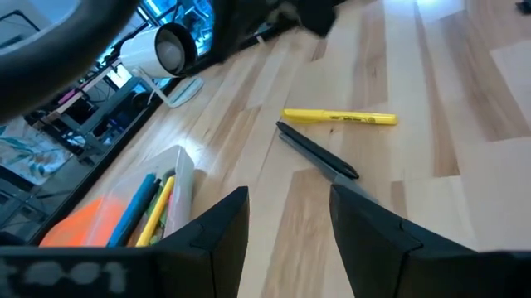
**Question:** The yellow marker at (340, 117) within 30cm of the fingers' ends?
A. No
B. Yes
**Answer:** B

